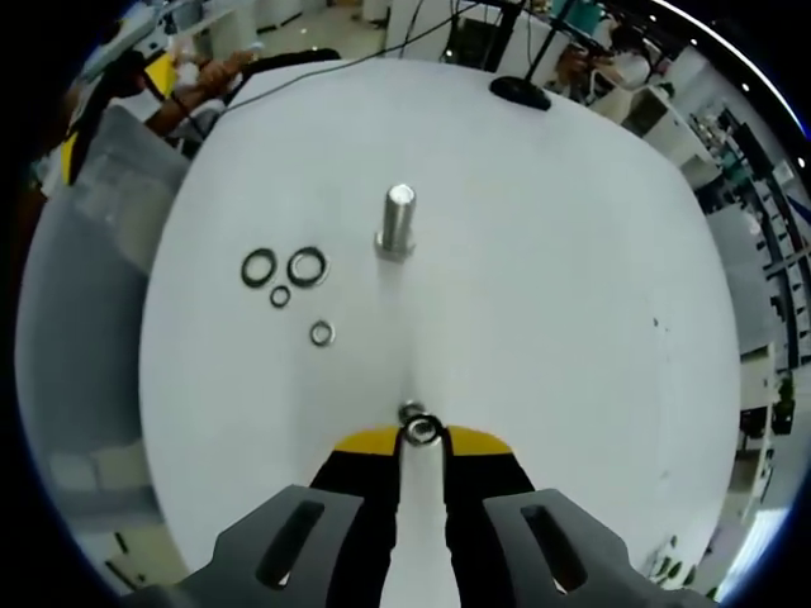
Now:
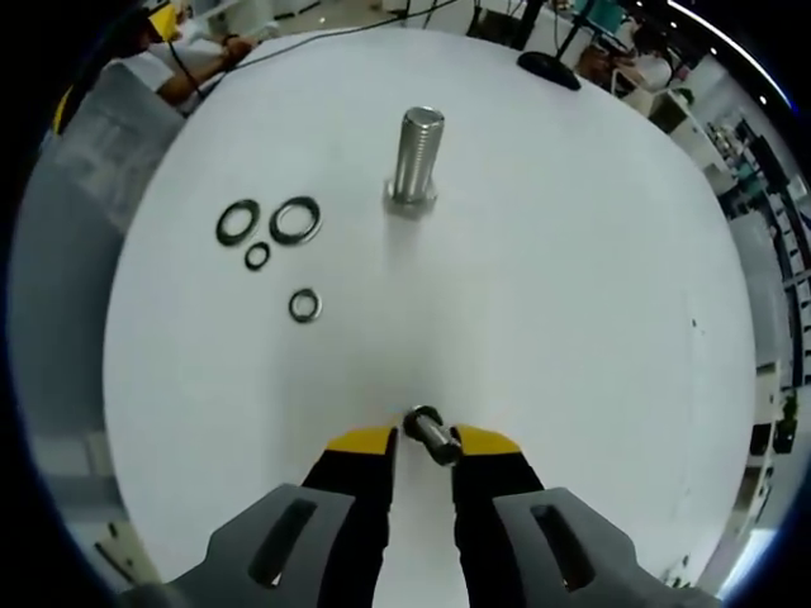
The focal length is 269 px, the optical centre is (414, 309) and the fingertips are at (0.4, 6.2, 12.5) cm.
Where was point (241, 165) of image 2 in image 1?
[249, 212]
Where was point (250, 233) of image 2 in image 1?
[271, 278]
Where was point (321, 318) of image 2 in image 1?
[334, 343]
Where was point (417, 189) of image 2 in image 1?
[400, 241]
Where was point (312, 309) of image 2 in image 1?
[327, 336]
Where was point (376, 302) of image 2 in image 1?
[375, 329]
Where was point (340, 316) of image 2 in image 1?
[348, 341]
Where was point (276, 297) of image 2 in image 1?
[298, 328]
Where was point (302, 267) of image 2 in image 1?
[317, 305]
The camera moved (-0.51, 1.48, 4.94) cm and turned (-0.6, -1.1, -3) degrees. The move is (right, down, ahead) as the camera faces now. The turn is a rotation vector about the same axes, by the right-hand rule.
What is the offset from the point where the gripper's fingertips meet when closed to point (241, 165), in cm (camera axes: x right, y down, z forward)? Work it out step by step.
Same point in image 1: (249, 212)
Lens distortion: too large to triangulate
Estimated depth ≈ 15.1 cm
Right of the camera ≈ -13.1 cm
Down from the camera ≈ -11.0 cm
From the fingertips = (right, down, depth) - fingertips = (-13.1, -11.0, 15.1) - (0.4, 6.2, 12.5) = (-13.5, -17.2, 2.6) cm
Would closing now pinch that exact spot? no
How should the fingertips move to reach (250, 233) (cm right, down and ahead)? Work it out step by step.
Same point in image 1: (271, 278)
Lens distortion: too large to triangulate
Estimated depth ≈ 13.9 cm
Right of the camera ≈ -10.1 cm
Down from the camera ≈ -4.7 cm
From the fingertips = (right, down, depth) - fingertips = (-10.1, -4.7, 13.9) - (0.4, 6.2, 12.5) = (-10.5, -10.9, 1.4) cm
Would closing now pinch that exact spot? no
